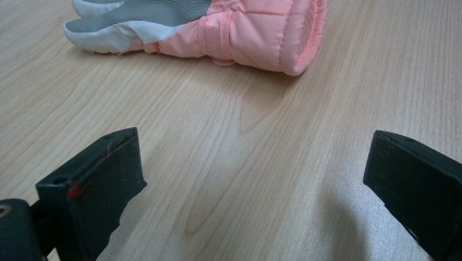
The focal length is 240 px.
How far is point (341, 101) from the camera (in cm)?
13.7
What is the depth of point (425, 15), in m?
0.17
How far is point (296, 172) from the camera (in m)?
0.12
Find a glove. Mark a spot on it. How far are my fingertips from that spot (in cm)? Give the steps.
Where the fingertips would meet: pixel (251, 146), depth ~ 11.4 cm
Glove: pixel (260, 34), depth ~ 13.0 cm
Ahead = object depth - fingertip depth = 13.0 - 11.4 = 1.6 cm
Right of the fingertips ~ 0.7 cm
Down from the fingertips ~ -6.1 cm
Straight-line distance = sqrt(ahead**2 + right**2 + down**2) = sqrt(1.6**2 + 0.7**2 + (-6.1)**2) = 6.3 cm
